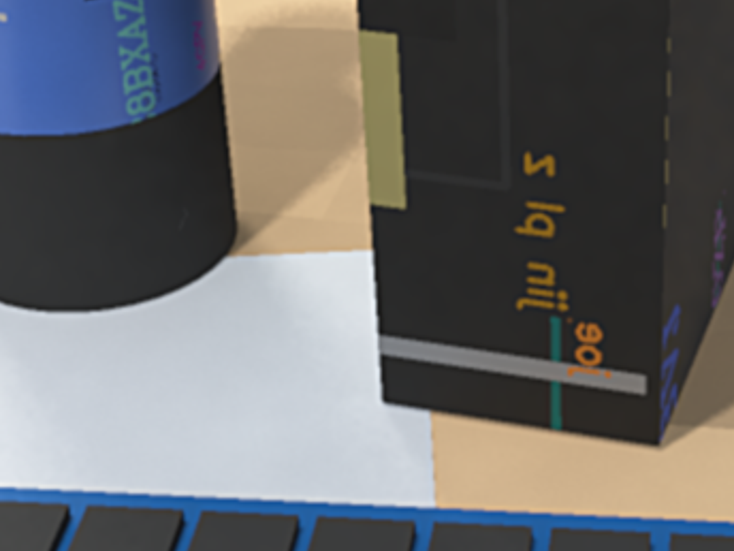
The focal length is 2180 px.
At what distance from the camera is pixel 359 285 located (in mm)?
445

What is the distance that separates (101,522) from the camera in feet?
1.163

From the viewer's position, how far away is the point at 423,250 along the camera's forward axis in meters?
0.386

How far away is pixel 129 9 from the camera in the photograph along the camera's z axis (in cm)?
41.2

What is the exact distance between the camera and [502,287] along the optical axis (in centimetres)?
38.4
